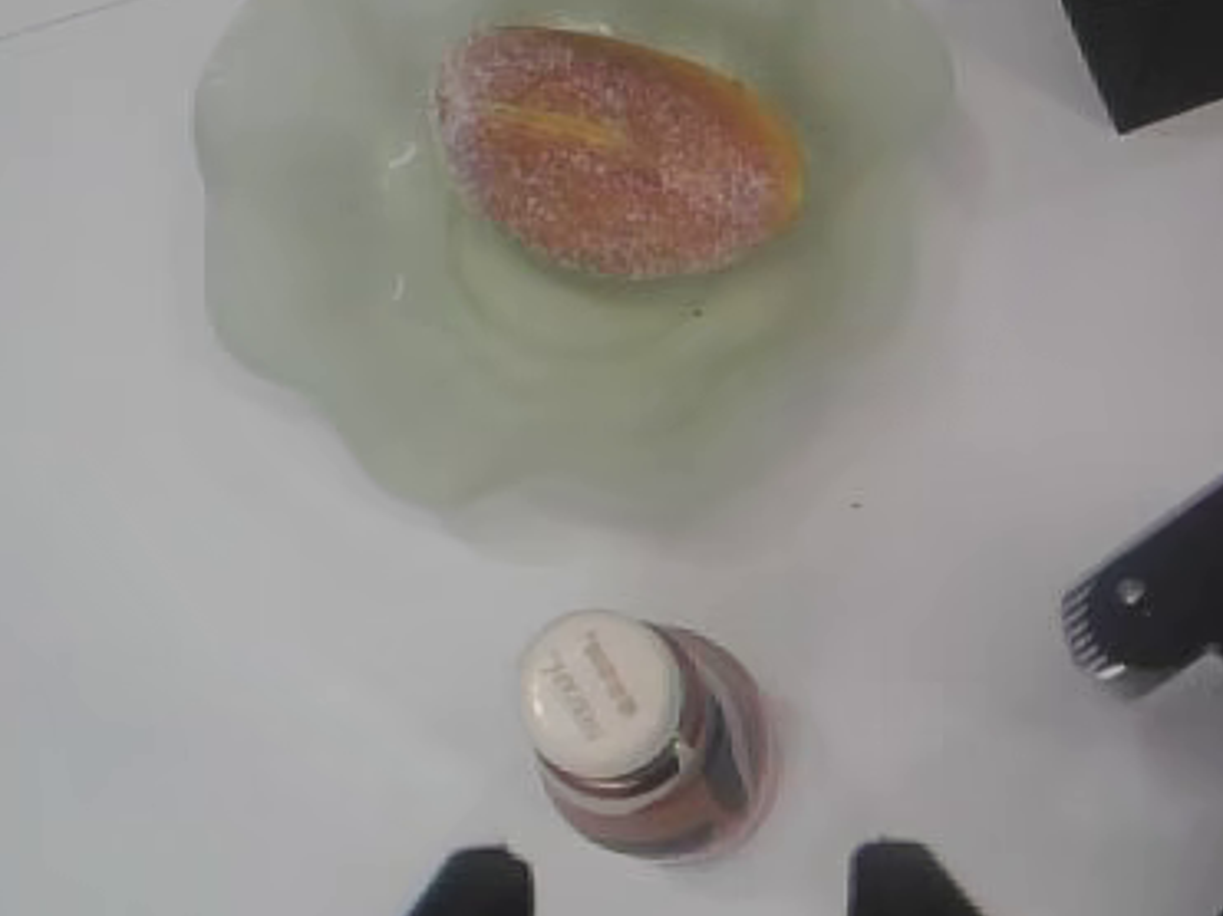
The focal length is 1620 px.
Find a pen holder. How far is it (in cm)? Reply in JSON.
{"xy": [1191, 11], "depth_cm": 43.7}
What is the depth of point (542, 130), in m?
0.456
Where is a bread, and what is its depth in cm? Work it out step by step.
Location: (634, 163)
Edges: (436, 119), (803, 200)
Apparent size = sqrt((803 - 436)**2 + (200 - 119)**2) = 376 px
Real size ~ 11.1 cm
Depth = focal length * real size / apparent size = 1620 * 11.1 / 376 = 47.8 cm
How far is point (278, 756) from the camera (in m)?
0.485
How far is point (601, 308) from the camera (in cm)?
50.2
